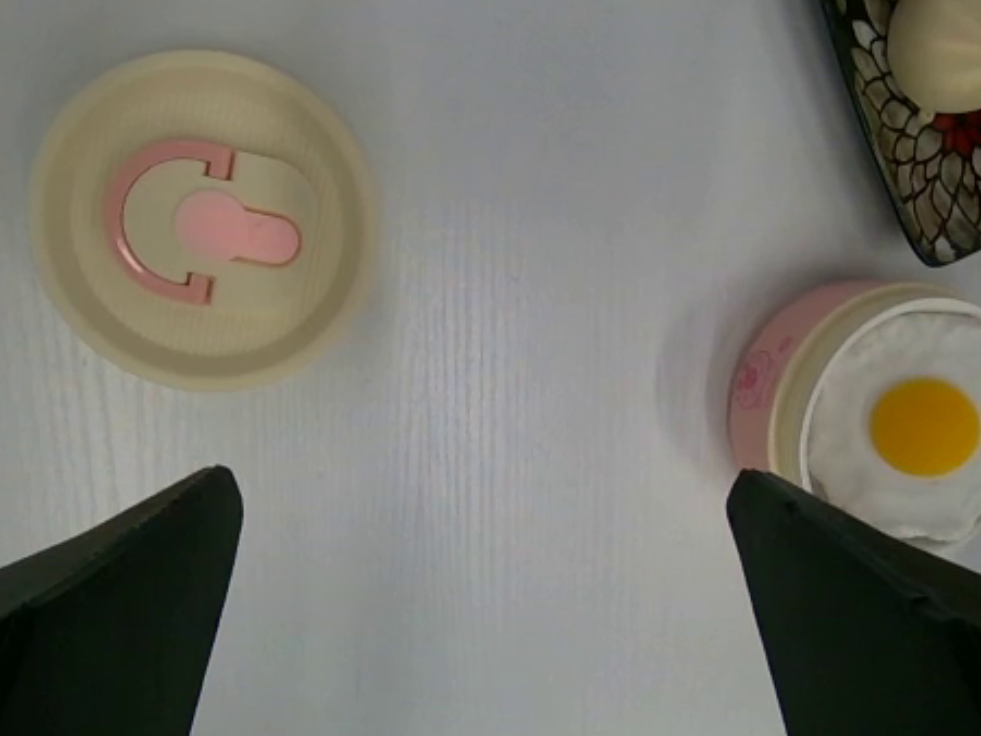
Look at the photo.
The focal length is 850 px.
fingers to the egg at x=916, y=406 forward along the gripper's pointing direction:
12.6 centimeters
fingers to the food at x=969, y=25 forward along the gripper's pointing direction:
22.7 centimeters
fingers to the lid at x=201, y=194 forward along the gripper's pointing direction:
15.1 centimeters
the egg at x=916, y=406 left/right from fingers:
right by 16.4 centimeters
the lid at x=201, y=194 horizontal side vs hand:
left
